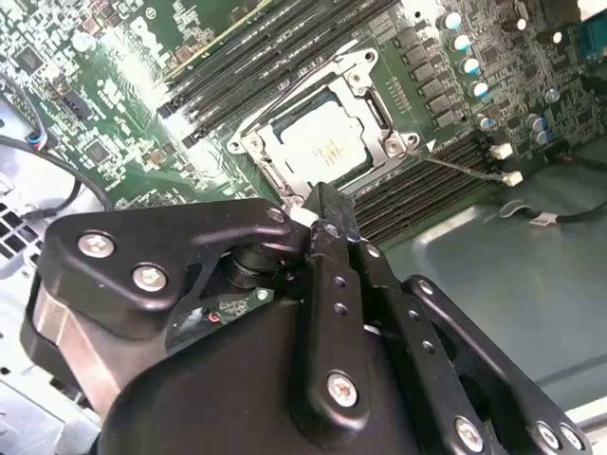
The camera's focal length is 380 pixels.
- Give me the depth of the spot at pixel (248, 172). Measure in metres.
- Roughly 0.243 metres from the viewpoint.
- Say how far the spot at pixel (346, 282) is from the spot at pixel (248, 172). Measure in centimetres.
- Looks like 16.0 centimetres.
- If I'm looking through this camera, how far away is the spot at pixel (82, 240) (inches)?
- Approximately 2.8 inches.
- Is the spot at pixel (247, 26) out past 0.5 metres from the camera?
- No
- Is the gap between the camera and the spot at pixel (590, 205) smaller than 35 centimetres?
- Yes
